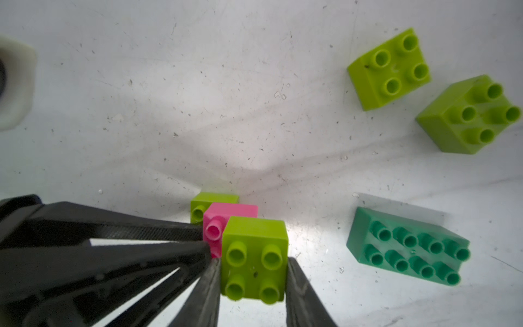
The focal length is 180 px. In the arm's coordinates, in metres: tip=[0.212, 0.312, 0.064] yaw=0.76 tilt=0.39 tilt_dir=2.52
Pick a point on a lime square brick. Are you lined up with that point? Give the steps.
Lime square brick: pixel (255, 241)
Going straight down, the gripper lands at: (257, 267)
Offset right in the picture ≈ 0.000 m
Offset up in the picture ≈ 0.018 m
Picture right, in the arm's axes = (cos(yaw), sin(yaw)) = (cos(0.76), sin(0.76)) = (0.725, 0.689)
Picture up, in the arm's axes = (-sin(yaw), cos(yaw)) = (-0.689, 0.725)
Move = offset right * picture right + offset up * picture up = 0.000 * (0.725, 0.689) + 0.018 * (-0.689, 0.725) = (-0.012, 0.013) m
New position = tip + move = (0.212, 0.312) + (-0.012, 0.013) = (0.200, 0.325) m
Length of the move = sqrt((-0.012)^2 + 0.013^2) = 0.018 m
Lined up (within 0.02 m)? 0.018 < 0.02, so yes
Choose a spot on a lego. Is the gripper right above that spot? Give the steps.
Lego: pixel (407, 247)
Going straight down, the gripper lands at: (257, 267)
Offset right in the picture ≈ 0.094 m
Offset up in the picture ≈ 0.000 m
Picture right, in the arm's axes = (cos(yaw), sin(yaw)) = (cos(0.76), sin(0.76)) = (0.725, 0.689)
Picture up, in the arm's axes = (-sin(yaw), cos(yaw)) = (-0.689, 0.725)
Move = offset right * picture right + offset up * picture up = 0.094 * (0.725, 0.689) + 0.000 * (-0.689, 0.725) = (0.068, 0.065) m
New position = tip + move = (0.212, 0.312) + (0.068, 0.065) = (0.280, 0.377) m
Length of the move = sqrt(0.068^2 + 0.065^2) = 0.094 m
Lined up (within 0.02 m)? 0.094 >= 0.02, so no
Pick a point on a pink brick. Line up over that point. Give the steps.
Pink brick: pixel (220, 211)
Going straight down, the gripper lands at: (257, 267)
Offset right in the picture ≈ -0.023 m
Offset up in the picture ≈ 0.022 m
Picture right, in the arm's axes = (cos(yaw), sin(yaw)) = (cos(0.76), sin(0.76)) = (0.725, 0.689)
Picture up, in the arm's axes = (-sin(yaw), cos(yaw)) = (-0.689, 0.725)
Move = offset right * picture right + offset up * picture up = -0.023 * (0.725, 0.689) + 0.022 * (-0.689, 0.725) = (-0.032, 0.000) m
New position = tip + move = (0.212, 0.312) + (-0.032, 0.000) = (0.180, 0.312) m
Length of the move = sqrt((-0.032)^2 + 0.000^2) = 0.032 m
Lined up to begin with (within 0.02 m)? 0.032 >= 0.02, so no
